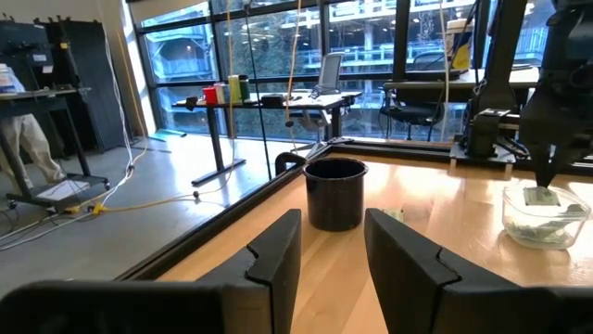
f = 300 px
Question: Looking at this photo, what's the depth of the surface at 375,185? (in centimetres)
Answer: 61.4 cm.

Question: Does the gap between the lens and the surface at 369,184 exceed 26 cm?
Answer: Yes.

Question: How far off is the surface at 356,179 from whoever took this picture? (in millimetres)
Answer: 429 mm.

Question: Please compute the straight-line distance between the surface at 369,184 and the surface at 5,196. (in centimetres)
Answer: 345.4 cm.

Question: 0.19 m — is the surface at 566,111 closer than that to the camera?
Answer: No.

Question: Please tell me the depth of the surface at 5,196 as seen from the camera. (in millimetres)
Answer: 2660 mm.

